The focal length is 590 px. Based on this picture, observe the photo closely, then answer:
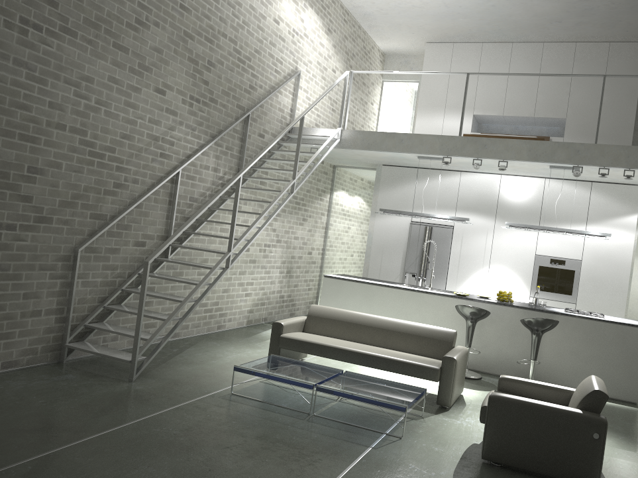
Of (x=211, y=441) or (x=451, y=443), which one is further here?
(x=451, y=443)

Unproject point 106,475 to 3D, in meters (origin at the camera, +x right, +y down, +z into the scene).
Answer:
(-1.26, 1.40, 3.49)

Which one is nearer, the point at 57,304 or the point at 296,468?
the point at 296,468

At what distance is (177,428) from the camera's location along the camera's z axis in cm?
440

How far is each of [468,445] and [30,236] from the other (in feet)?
13.9

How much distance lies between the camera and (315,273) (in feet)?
37.8

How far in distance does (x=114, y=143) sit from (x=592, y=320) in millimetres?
6157

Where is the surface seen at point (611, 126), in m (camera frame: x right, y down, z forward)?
(5.59, -2.16, 11.18)

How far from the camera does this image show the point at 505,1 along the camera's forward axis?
10.1 m

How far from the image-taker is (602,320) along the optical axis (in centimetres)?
749

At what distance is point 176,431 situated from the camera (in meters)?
4.33

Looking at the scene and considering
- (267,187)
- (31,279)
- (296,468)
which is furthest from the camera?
(267,187)

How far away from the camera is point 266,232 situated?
9.45 metres

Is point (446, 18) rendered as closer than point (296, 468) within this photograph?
No

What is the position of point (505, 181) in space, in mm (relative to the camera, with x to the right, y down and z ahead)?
(3126, -974, 9845)

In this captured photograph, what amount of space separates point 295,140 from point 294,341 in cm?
424

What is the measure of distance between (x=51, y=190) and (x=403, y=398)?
3715mm

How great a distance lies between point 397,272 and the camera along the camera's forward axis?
10.5 meters

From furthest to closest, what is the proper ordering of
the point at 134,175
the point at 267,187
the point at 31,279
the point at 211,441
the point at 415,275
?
the point at 415,275
the point at 267,187
the point at 134,175
the point at 31,279
the point at 211,441

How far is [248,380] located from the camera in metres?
6.03

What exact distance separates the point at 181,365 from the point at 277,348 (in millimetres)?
1064

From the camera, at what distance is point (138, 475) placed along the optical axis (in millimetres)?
3538

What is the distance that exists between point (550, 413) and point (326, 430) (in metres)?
1.74
